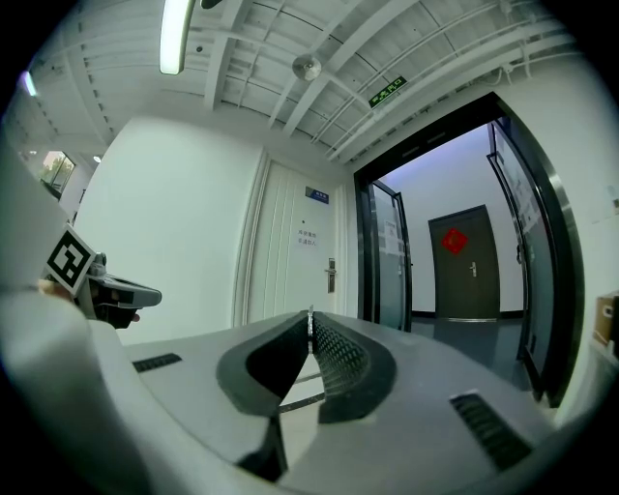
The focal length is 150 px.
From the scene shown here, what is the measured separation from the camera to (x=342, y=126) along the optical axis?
145.8 cm

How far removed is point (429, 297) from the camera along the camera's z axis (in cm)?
278.8

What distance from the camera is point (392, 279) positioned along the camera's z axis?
1.634m

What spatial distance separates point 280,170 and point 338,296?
4.543 ft

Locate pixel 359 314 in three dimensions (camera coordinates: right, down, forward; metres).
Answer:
(0.522, 0.768, 1.447)

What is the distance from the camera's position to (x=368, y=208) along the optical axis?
5.852 feet

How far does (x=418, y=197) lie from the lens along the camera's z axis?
3405mm

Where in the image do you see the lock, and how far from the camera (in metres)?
(331, 275), 1.424 metres

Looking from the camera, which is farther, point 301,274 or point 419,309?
point 419,309

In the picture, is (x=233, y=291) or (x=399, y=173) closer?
(x=233, y=291)

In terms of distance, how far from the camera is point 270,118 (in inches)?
50.35

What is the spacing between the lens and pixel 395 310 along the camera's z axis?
1.566 metres

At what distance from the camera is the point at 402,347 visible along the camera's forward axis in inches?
2.16

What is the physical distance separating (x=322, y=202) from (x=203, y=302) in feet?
4.617

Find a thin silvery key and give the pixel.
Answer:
(310, 314)

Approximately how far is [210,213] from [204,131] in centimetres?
85.3

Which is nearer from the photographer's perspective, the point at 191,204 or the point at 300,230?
the point at 191,204

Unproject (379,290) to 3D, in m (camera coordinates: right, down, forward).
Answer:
(0.746, 0.509, 1.464)

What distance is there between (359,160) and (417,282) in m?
3.198

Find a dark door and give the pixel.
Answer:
(465,260)
